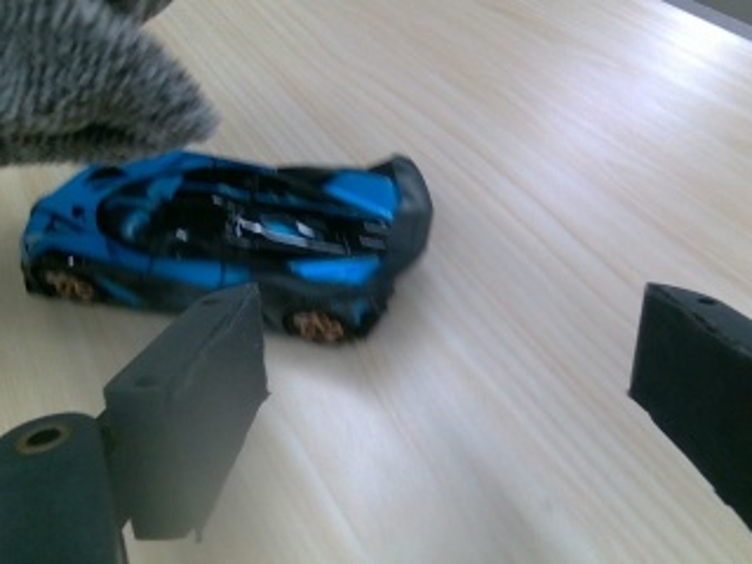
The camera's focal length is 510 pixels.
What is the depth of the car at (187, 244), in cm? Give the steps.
Actual size ≈ 14.1 cm
Edges: (22, 241), (423, 250)
Size in pixels = sqrt((423 - 22)^2 + (250 - 241)^2) = 401 px
Depth = focal length * actual size / size in pixels = 510 * 14.1 / 401 = 17.9 cm
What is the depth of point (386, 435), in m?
0.160
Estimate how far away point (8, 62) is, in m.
0.089
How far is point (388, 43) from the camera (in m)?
0.309
